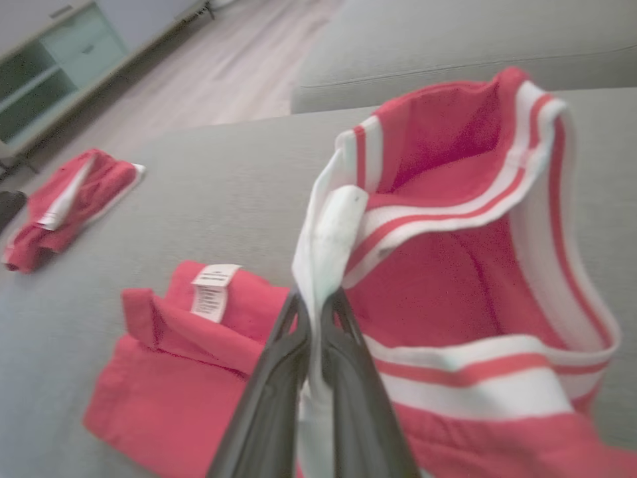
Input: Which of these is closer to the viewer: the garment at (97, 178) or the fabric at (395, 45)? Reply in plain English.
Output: Of the garment at (97, 178) and the fabric at (395, 45), the camera is closer to the garment.
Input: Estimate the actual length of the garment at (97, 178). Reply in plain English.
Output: In the real world, the longest dimension of the garment at (97, 178) is about 18.9 centimeters.
